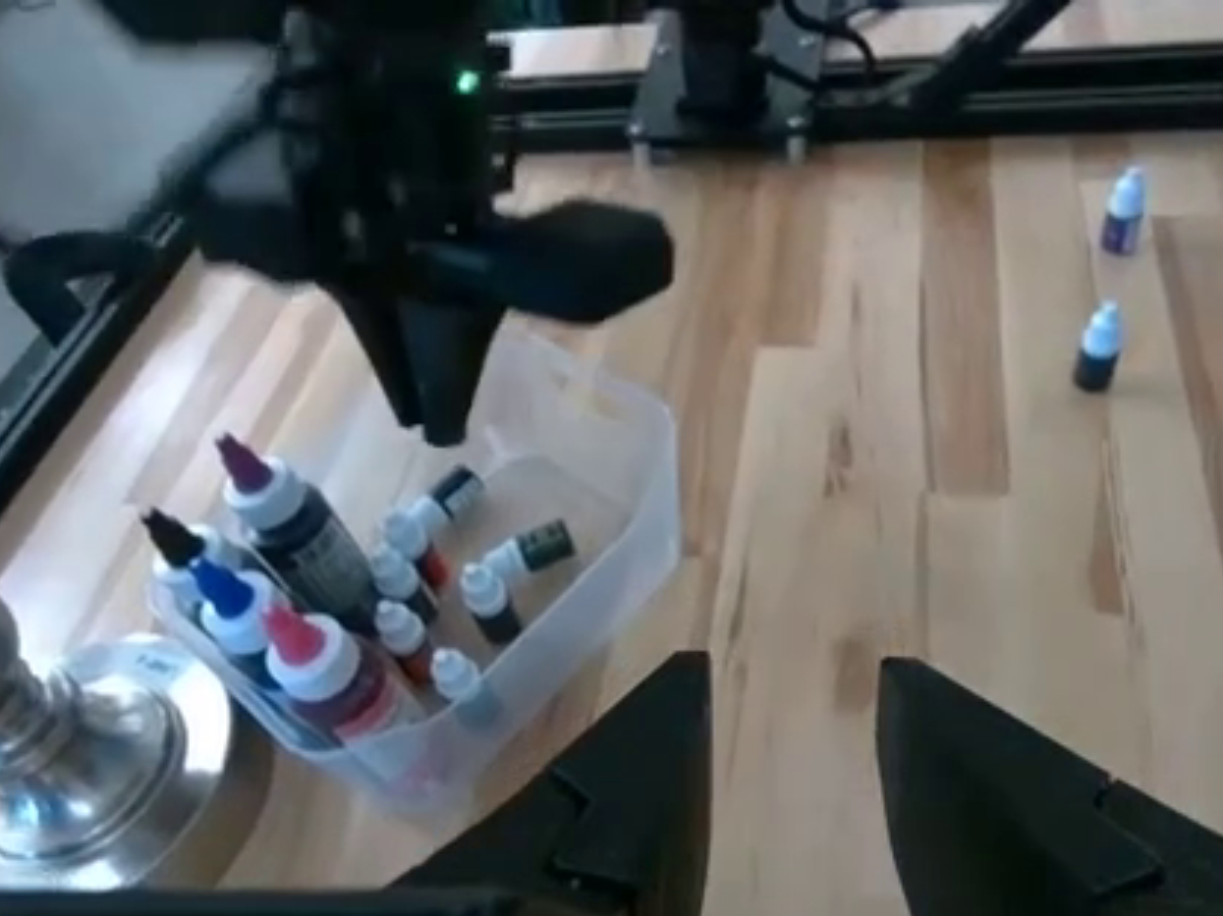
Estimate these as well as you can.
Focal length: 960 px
Question: From the camera's view, does putting your hand on the left side of the bottle at pixel (313, 558) and pushing move the bottle at pixel (313, 558) toward the white cap at pixel (1106, 322)? Return JSON.
Answer: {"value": "yes"}

Question: If I exchange the positions of the white cap at pixel (1106, 322) and the red nozzle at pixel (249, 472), which way does the white cap at pixel (1106, 322) travel in this photo, left or right? Return JSON.
Answer: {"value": "left"}

Question: Would the red nozzle be in the half of this photo touching the neighbouring image if the neighbour went on the left? Return JSON.
Answer: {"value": "yes"}

Question: If you slide a sheet of paper down over the printed photo from its top edge, which of the bottle at pixel (313, 558) or the white cap at pixel (1106, 322) gets hidden first? Return JSON.
Answer: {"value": "the white cap"}

Question: Which way must the camera pan, left or right, for the bottle at pixel (313, 558) to arrive at the middle of the frame? Return JSON.
Answer: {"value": "left"}

